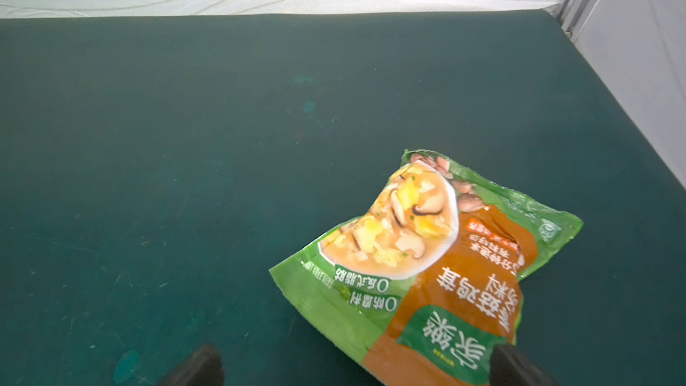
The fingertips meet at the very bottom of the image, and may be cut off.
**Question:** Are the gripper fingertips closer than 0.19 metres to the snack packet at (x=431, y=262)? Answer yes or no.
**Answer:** Yes.

